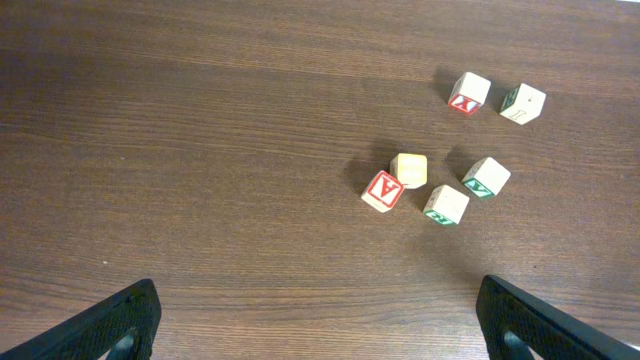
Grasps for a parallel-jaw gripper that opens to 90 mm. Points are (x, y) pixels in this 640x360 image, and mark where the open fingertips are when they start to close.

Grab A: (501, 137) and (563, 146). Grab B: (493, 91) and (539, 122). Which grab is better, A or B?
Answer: B

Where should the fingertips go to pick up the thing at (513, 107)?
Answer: [[485, 99], [545, 117]]

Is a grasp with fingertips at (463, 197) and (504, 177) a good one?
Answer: Yes

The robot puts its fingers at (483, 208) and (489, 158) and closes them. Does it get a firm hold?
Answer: Yes

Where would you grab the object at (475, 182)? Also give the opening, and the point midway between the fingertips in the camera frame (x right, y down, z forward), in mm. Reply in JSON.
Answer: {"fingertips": [[458, 164], [501, 195]], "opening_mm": 58, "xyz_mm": [179, -2, 364]}

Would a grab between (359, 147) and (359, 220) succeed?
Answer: No

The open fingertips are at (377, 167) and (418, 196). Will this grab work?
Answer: Yes

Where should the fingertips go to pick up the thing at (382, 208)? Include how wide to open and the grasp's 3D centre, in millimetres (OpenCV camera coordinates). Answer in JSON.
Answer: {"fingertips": [[351, 187], [428, 181]], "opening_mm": 88, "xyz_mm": [76, 3, 354]}

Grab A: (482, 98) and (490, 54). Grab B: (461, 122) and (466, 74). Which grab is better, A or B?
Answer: B

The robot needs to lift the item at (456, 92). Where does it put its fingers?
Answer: [[443, 88], [484, 106]]

